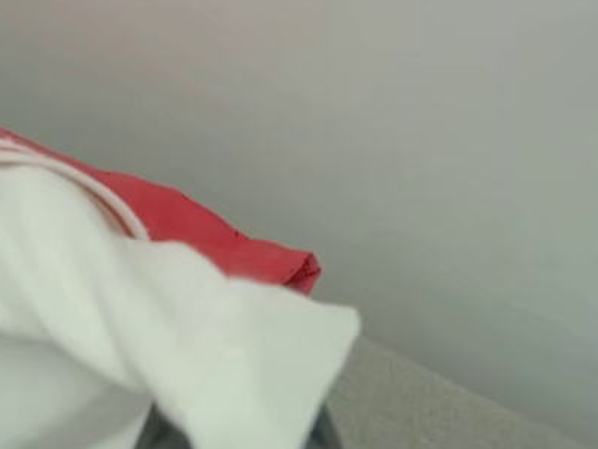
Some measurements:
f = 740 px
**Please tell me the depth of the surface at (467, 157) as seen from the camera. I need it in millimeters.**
439mm

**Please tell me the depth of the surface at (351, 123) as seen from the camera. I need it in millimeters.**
448mm

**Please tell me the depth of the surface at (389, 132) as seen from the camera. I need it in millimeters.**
444mm

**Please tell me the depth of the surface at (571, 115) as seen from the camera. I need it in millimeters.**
405mm

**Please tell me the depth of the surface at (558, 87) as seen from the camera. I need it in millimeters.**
398mm

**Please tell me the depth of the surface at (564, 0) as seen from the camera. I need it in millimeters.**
369mm

